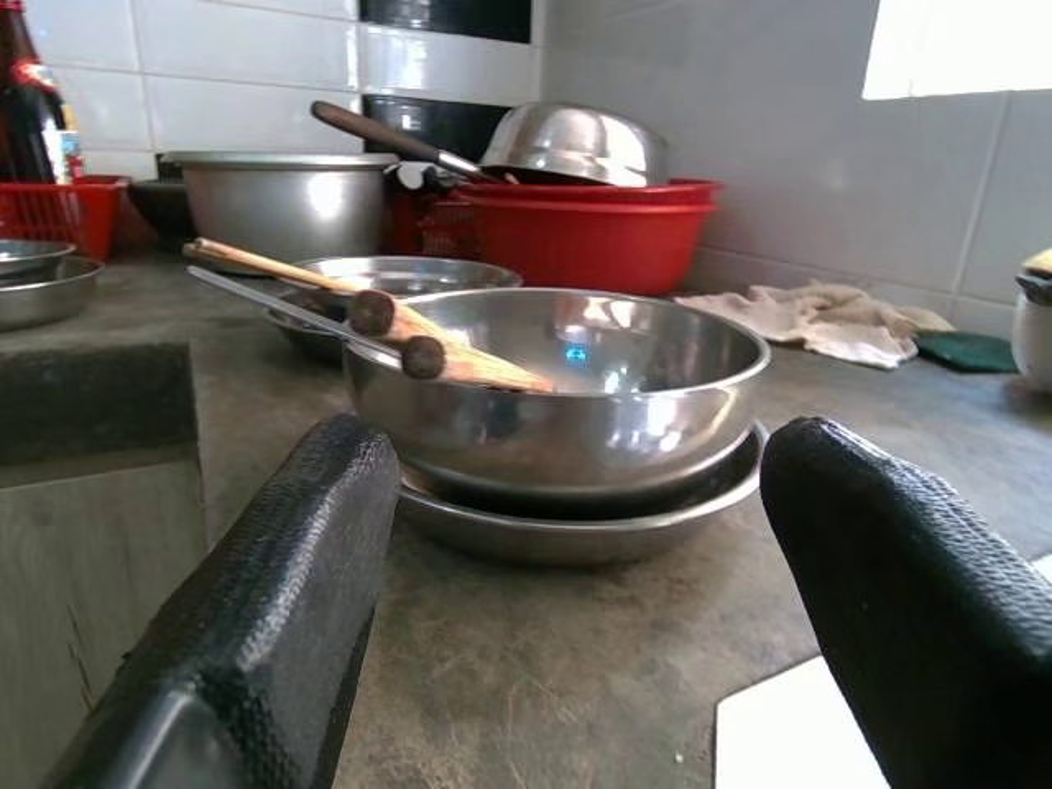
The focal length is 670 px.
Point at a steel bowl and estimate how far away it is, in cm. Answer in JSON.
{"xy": [655, 377], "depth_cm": 27.3}
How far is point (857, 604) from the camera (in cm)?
7.6
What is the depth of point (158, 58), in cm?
87.6
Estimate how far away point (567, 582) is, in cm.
20.9
